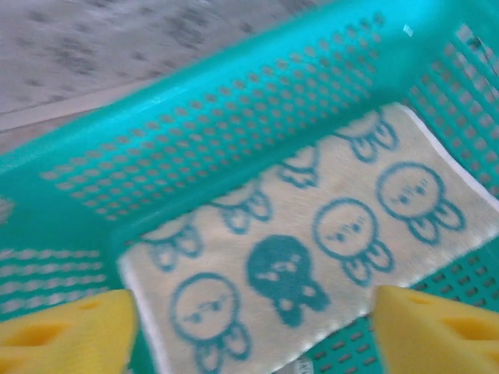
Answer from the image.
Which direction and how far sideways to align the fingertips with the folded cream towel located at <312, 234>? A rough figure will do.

right by 5 centimetres

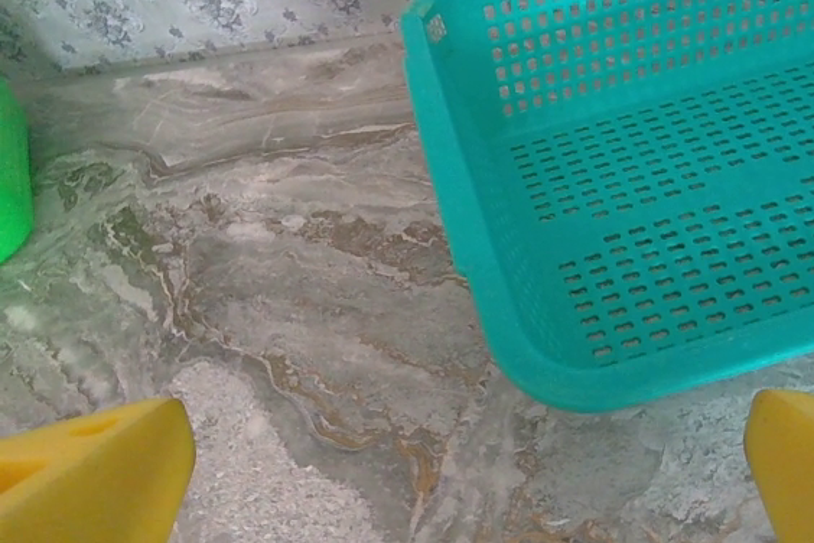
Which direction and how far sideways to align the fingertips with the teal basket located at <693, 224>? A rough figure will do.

right by 13 centimetres

